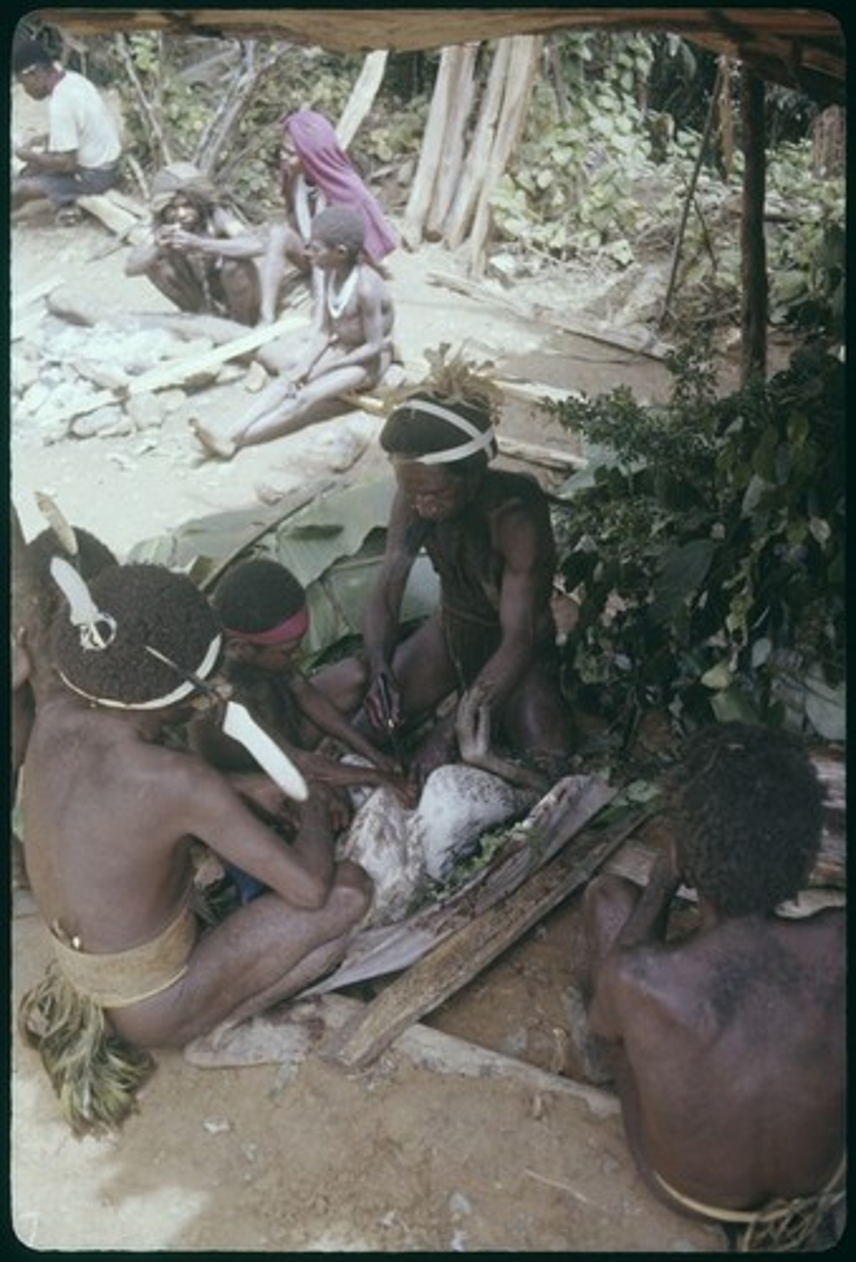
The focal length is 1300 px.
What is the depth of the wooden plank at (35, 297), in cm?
825.0
